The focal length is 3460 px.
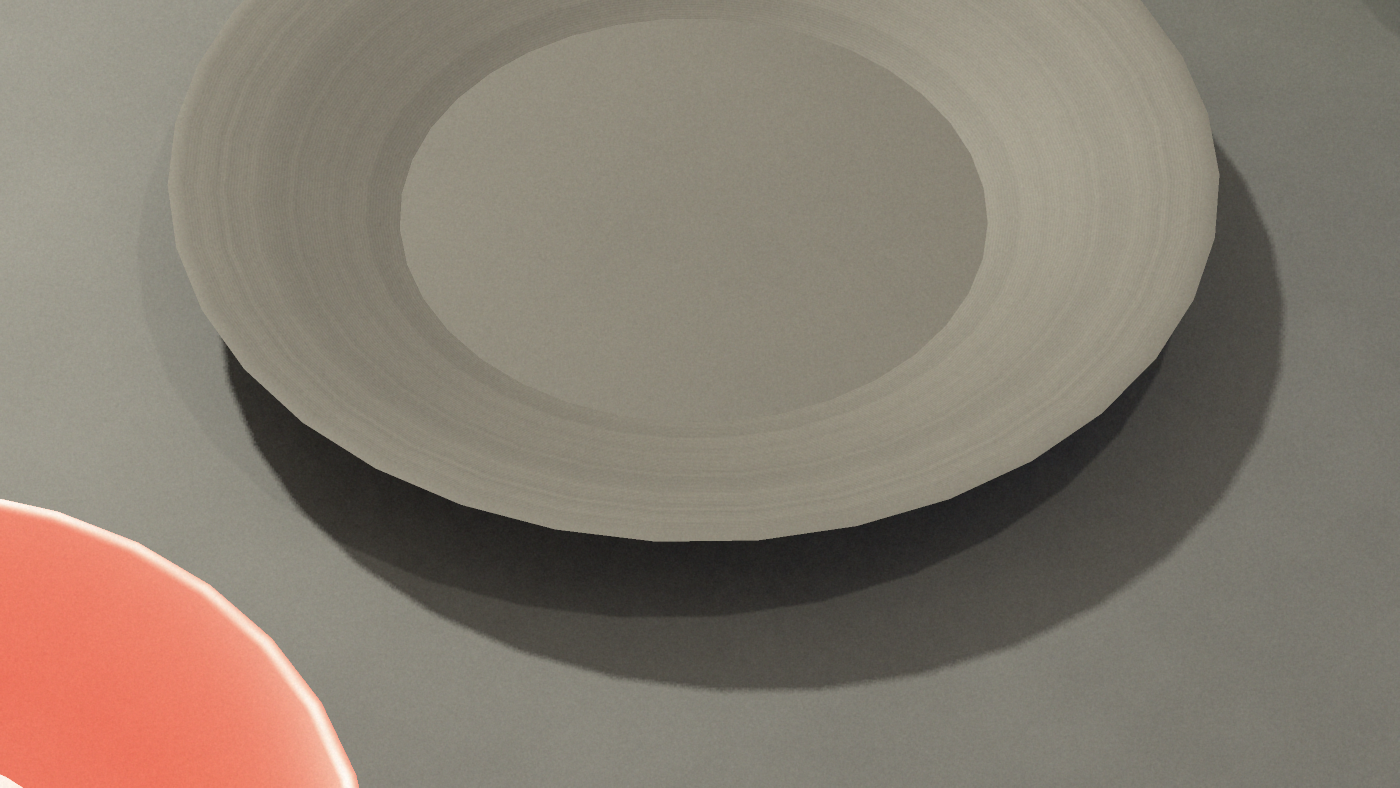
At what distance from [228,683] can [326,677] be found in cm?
3.1

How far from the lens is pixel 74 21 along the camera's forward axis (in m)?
0.73

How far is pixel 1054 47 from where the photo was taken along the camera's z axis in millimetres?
711

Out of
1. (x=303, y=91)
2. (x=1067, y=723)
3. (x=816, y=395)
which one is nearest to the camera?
(x=1067, y=723)

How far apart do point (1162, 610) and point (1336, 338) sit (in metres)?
0.08

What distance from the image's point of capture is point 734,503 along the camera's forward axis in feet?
2.03

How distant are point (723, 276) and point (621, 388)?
1.43 inches

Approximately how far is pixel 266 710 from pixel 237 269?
111mm

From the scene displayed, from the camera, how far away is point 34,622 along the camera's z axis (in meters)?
0.60

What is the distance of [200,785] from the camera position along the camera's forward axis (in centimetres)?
57.9

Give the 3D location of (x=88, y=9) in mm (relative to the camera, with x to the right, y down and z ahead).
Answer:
(-130, -82, 738)

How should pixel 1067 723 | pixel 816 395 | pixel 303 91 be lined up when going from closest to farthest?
pixel 1067 723 < pixel 816 395 < pixel 303 91

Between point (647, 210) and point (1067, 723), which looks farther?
point (647, 210)

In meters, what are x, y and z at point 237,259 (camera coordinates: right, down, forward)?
(-0.088, -0.026, 0.661)

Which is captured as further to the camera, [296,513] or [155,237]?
[155,237]

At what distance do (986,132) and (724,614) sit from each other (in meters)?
0.14

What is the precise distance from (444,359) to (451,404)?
16mm

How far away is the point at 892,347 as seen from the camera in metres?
0.66

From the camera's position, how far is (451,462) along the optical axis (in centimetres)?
62.5

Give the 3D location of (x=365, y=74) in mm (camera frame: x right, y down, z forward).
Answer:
(-68, -65, 708)

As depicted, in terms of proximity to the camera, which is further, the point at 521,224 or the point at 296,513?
the point at 521,224

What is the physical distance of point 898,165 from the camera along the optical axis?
70.0cm

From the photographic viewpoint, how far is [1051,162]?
2.274 ft
